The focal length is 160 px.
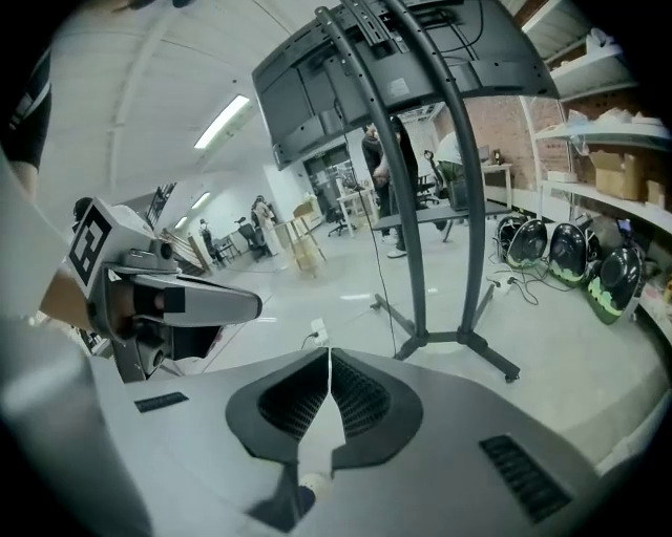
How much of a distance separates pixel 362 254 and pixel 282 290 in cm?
113.3

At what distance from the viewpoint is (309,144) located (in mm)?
544

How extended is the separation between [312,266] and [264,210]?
2.577 metres

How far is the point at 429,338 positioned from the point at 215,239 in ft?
17.152

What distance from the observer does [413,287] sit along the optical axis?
0.556 meters

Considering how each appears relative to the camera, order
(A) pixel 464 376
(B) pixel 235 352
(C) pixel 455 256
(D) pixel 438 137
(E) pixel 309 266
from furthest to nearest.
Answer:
(D) pixel 438 137 → (E) pixel 309 266 → (C) pixel 455 256 → (B) pixel 235 352 → (A) pixel 464 376

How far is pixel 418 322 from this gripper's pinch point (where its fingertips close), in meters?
0.654

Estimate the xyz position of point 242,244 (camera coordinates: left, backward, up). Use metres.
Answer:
(2.600, -4.304, 0.763)

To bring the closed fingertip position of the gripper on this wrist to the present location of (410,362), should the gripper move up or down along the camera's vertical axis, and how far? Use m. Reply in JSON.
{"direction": "down", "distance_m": 0.393}

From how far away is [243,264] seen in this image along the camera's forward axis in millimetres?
4038

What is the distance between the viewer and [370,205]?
3.380 m

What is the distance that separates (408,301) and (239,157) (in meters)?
4.933

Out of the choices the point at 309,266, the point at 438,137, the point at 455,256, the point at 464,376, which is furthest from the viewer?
the point at 438,137

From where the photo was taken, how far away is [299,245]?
2125 mm

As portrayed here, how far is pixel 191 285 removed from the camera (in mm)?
99

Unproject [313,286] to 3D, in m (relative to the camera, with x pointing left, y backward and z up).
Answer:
(0.194, -1.750, -0.177)

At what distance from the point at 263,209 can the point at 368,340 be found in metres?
3.904

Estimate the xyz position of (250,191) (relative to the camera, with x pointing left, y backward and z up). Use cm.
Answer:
(225.1, -393.4, 222.9)

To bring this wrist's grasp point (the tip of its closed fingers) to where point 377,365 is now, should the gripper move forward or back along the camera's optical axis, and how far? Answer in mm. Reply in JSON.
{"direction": "back", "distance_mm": 27}

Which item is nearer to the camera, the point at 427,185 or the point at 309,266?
the point at 309,266

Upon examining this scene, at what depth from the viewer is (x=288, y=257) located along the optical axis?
333.7cm

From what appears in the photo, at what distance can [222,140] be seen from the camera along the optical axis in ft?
7.301

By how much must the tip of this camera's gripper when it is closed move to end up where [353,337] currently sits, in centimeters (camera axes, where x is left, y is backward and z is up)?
(-14.6, -84.1, -36.0)

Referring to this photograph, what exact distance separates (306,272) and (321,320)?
1158 mm

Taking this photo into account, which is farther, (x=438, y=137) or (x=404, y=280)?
(x=438, y=137)

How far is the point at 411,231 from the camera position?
459mm

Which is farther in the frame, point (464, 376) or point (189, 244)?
point (189, 244)
